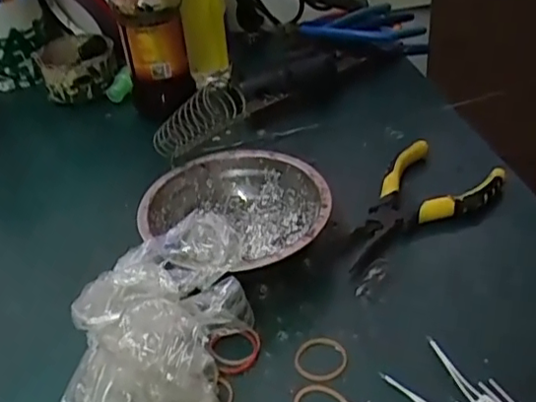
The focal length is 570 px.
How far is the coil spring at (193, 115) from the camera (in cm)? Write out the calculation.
Edge pixels: (153, 146), (240, 89)
True size ~ 7.4 cm
Size in the image = sqrt((240 - 153)**2 + (146 - 89)**2) = 104 px
Depth = focal length * true size / size in the image = 570 * 7.4 / 104 = 40.6 cm
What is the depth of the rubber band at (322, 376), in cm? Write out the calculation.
Edge pixels: (294, 359), (347, 359)
True size ~ 3.0 cm
Size in the image = 347 - 294 = 53 px
Depth = focal length * true size / size in the image = 570 * 3.0 / 53 = 32.3 cm
